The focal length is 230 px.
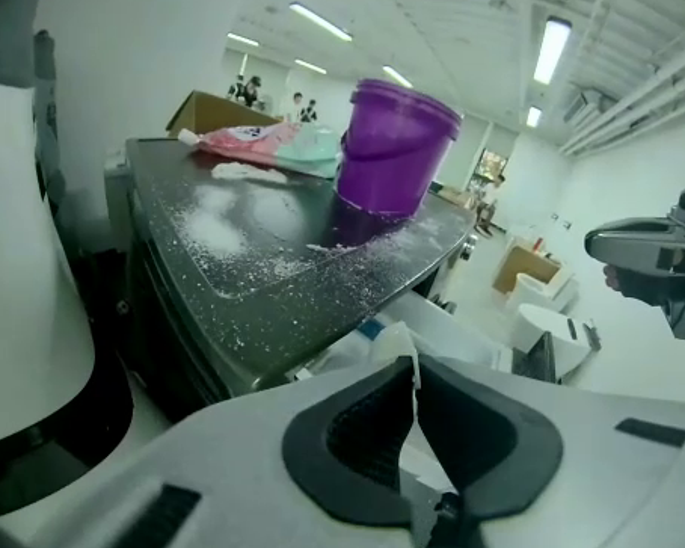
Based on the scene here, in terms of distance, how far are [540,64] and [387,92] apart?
2.58m

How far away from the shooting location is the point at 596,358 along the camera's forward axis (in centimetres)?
94.0

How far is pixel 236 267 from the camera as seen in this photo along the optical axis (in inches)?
5.97

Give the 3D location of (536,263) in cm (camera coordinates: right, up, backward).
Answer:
(219.7, 6.3, -201.2)

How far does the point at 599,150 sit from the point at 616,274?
4.47m

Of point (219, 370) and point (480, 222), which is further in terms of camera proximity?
point (480, 222)

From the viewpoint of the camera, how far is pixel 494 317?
197.2 centimetres

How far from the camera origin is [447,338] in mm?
225

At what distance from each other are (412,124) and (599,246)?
233mm

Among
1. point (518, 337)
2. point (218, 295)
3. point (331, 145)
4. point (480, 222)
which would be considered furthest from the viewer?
point (480, 222)

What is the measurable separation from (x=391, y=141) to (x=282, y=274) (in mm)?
196

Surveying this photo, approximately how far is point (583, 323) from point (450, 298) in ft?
4.17

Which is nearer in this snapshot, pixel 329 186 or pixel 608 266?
pixel 608 266

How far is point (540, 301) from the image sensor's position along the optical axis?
69.43 inches

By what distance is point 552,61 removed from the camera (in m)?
0.89

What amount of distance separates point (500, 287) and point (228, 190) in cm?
299.1

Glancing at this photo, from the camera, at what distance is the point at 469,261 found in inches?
115.32

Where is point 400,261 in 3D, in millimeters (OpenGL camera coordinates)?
(53, 11, -205)

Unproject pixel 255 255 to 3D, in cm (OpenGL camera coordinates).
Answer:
(-6.3, 1.2, -16.7)

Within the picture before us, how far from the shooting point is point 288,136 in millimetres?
365

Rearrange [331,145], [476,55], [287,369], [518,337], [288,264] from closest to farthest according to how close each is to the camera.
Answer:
[287,369]
[288,264]
[331,145]
[518,337]
[476,55]

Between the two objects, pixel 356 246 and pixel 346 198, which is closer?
pixel 356 246

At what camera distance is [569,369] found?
1141 millimetres
